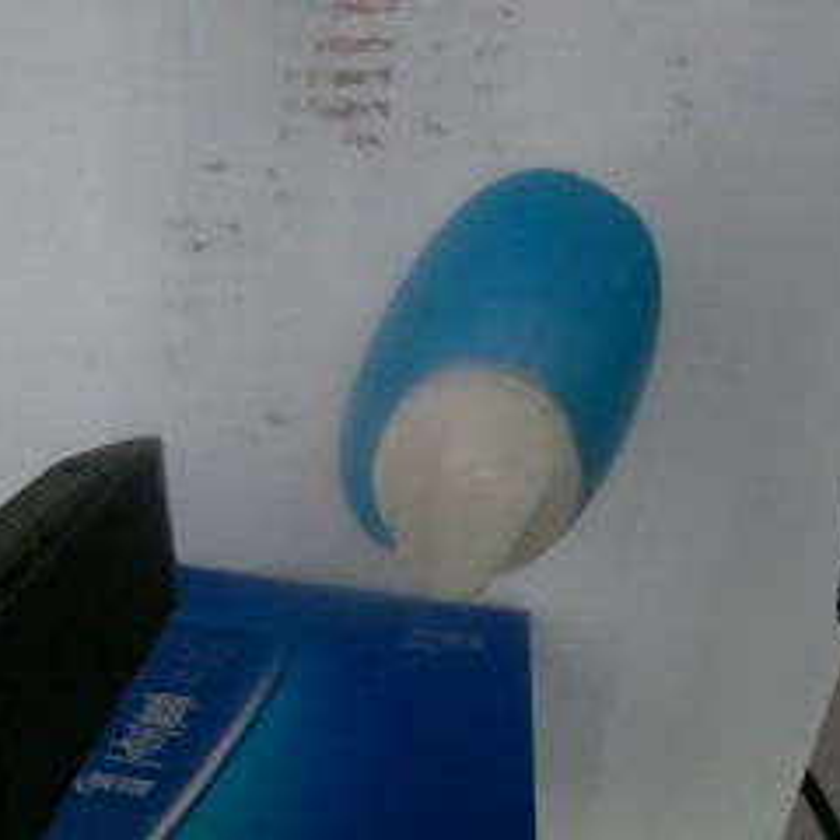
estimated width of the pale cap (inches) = 1.4
